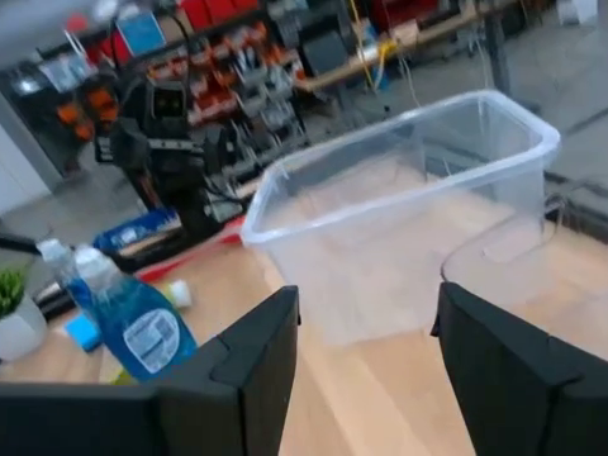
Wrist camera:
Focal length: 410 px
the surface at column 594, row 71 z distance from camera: 287 centimeters
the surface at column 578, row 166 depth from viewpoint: 199 centimeters
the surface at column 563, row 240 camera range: 40 centimeters
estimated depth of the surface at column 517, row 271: 32 centimeters
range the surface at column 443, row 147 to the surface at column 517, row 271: 18 centimeters
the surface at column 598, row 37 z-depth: 341 centimeters
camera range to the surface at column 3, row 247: 66 centimeters
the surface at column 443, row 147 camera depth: 44 centimeters
